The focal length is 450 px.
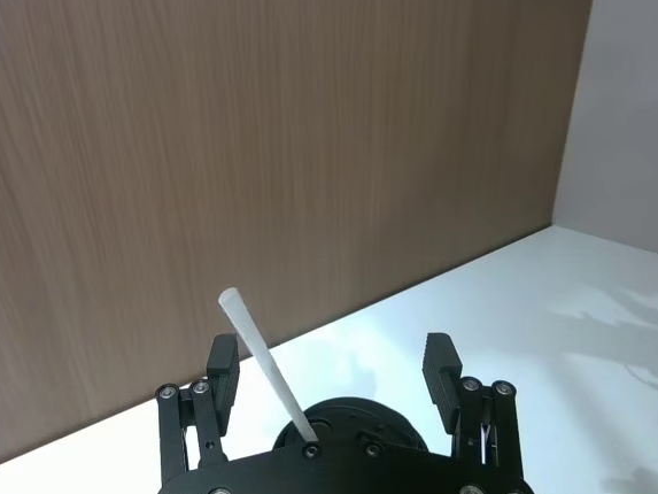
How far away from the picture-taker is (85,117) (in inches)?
12.87

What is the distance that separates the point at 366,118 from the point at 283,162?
11.3cm

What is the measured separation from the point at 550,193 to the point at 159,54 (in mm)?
687

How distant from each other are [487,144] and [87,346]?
55.1 cm

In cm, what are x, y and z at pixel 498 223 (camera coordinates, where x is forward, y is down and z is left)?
(72.5, -3.7, -27.0)

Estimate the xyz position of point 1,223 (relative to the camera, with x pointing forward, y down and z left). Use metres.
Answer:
(0.314, -0.017, 0.234)

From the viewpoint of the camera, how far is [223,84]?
1.258 feet

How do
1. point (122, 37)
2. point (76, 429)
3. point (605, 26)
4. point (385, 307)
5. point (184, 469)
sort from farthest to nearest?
1. point (605, 26)
2. point (385, 307)
3. point (76, 429)
4. point (122, 37)
5. point (184, 469)

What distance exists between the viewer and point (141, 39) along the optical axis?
1.095 ft

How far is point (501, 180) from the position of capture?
0.691 m

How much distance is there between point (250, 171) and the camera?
0.426m

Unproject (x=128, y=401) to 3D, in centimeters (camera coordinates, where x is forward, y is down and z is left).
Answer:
(41.9, 14.7, 19.1)

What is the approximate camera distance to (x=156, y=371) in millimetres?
428

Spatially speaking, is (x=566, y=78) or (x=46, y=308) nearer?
(x=46, y=308)

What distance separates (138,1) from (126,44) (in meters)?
0.031

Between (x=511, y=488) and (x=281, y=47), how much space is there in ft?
1.261

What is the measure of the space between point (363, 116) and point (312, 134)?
6.8 centimetres

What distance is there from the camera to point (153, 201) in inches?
14.84

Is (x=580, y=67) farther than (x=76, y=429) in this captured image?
Yes

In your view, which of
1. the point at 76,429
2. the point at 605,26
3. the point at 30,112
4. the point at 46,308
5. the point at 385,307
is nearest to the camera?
the point at 30,112

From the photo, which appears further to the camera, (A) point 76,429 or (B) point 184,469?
(A) point 76,429

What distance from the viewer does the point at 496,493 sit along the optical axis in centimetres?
12.5

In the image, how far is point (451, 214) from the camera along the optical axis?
0.641 meters
